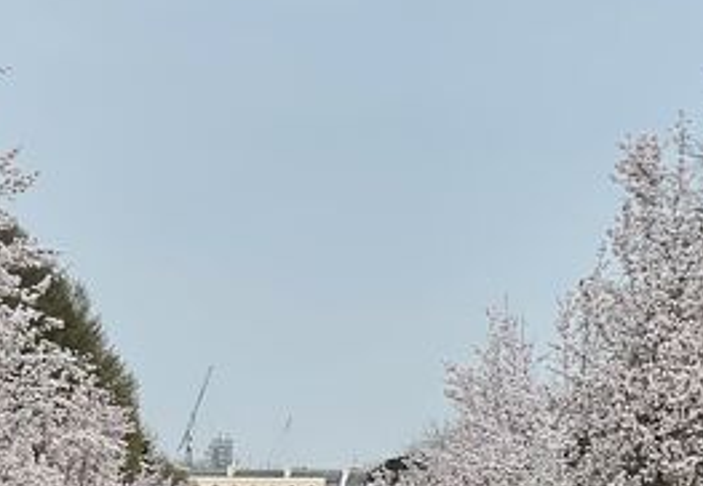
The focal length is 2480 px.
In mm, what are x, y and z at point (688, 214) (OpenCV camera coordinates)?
(5481, -455, 40577)

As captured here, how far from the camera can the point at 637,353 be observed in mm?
40583

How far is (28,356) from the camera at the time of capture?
50066 millimetres

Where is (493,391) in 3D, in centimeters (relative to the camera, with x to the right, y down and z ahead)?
(387, 406, 6788)

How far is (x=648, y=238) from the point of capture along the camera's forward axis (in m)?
41.3

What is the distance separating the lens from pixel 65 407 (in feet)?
199

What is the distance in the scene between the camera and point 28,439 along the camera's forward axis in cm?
4954

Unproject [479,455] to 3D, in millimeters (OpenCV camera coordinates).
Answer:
(3295, 5460, 63784)

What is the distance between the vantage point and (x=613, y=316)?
42.7 metres

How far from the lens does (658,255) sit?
4046cm

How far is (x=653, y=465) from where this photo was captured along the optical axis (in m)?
38.4

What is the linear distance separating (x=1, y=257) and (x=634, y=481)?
11377mm

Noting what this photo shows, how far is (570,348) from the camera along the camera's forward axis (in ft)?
167
